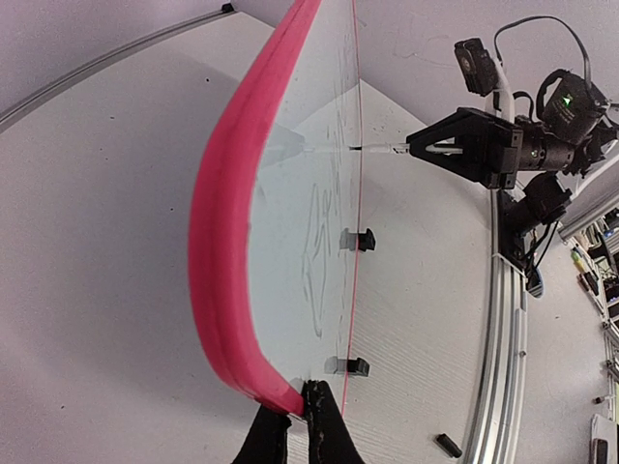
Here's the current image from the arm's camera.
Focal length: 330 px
> Check which of pixel x=502, y=210 and pixel x=540, y=293 is farther from the camera.
pixel x=502, y=210
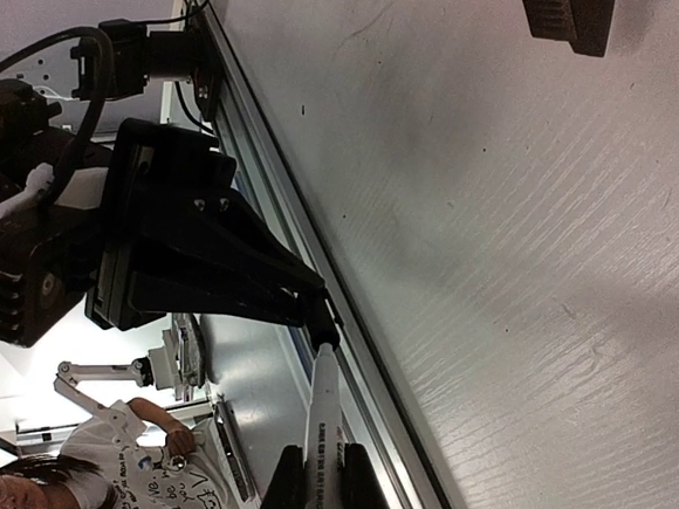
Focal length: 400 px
> Check which of pixel x=667, y=259 and pixel x=244, y=266 is farther from the camera.
pixel x=244, y=266
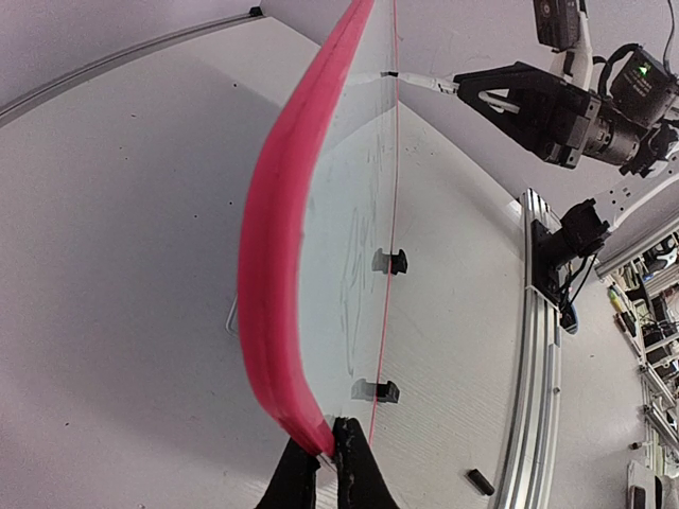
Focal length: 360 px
> Check which of pixel x=316, y=462 and pixel x=471, y=356 is farther from the camera.
pixel x=471, y=356
